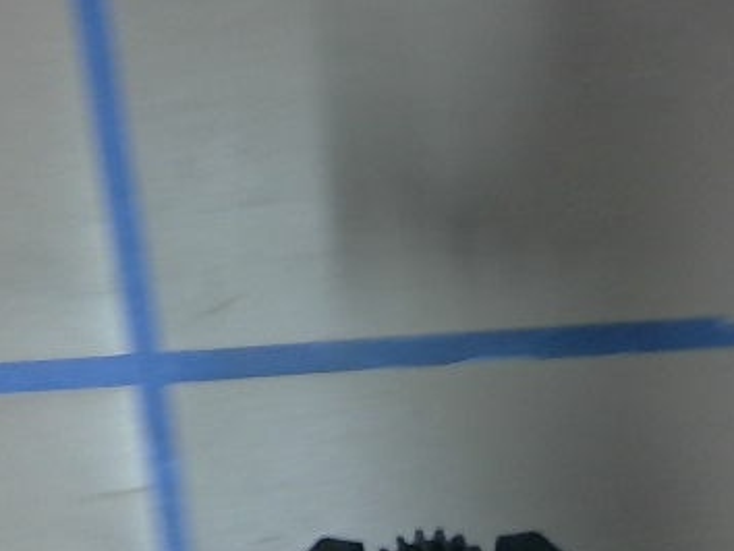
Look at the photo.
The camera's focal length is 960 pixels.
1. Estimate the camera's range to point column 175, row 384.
0.300 meters.
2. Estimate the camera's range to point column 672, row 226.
0.287 meters.
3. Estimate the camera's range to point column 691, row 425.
0.299 meters.
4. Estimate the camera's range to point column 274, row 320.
0.295 meters.
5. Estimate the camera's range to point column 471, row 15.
0.276 meters.
